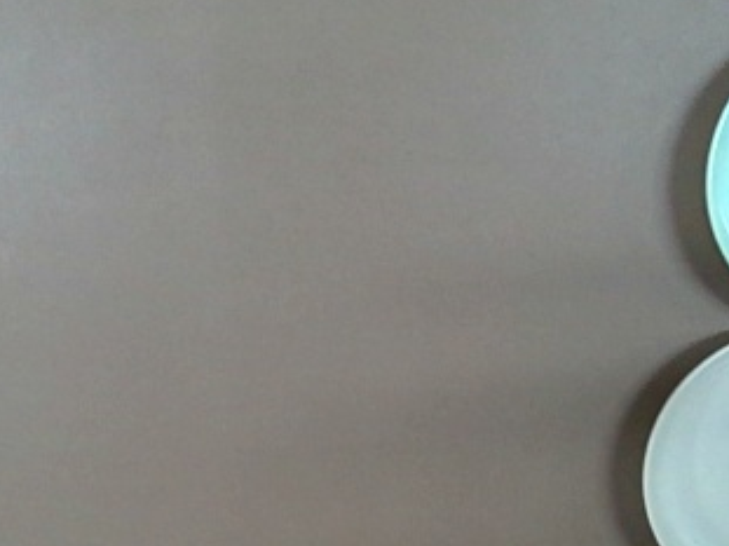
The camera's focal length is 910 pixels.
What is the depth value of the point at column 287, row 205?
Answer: around 59.8 centimetres
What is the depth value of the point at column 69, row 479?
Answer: around 60.0 centimetres
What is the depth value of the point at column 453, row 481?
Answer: around 63.0 centimetres
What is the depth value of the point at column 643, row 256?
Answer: around 62.9 centimetres
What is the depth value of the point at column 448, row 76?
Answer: around 60.2 centimetres
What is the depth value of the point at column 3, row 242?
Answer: around 58.0 centimetres
